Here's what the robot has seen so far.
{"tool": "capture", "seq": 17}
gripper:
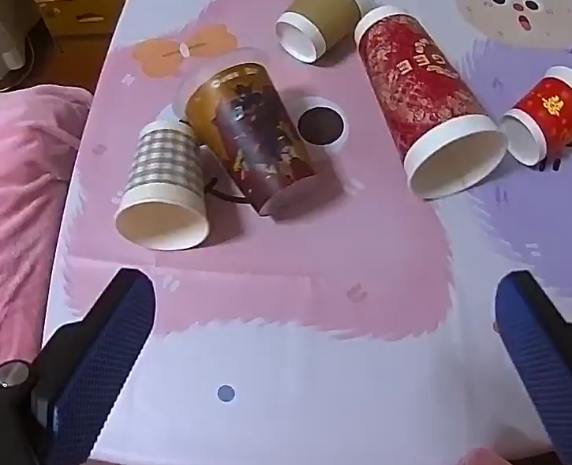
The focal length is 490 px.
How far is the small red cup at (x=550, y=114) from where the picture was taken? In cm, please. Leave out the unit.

37.2

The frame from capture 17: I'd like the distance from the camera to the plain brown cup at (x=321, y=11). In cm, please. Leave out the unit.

43.2

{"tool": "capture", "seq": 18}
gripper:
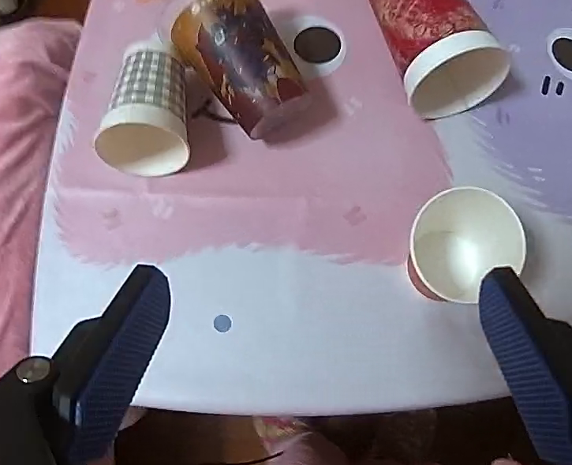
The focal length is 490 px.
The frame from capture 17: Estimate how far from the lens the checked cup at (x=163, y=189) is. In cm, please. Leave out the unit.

35.5

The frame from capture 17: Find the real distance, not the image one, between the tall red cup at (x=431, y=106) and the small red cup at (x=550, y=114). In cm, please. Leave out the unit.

12.0

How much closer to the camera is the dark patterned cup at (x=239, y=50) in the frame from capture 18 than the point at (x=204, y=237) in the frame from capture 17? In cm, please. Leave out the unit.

5.9

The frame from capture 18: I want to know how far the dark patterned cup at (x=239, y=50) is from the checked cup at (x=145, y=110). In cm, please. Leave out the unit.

8.1

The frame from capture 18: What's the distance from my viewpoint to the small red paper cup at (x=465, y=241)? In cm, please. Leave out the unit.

35.7

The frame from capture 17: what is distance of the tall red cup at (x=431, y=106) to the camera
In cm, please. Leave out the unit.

35.4

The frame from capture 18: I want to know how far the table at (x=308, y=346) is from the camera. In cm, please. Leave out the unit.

35.1

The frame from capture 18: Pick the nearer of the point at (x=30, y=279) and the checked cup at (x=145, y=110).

checked cup at (x=145, y=110)

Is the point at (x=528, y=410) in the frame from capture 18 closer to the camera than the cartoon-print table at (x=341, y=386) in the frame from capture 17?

Yes.

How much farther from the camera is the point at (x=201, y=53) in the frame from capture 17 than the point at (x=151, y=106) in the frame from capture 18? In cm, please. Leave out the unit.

15.9

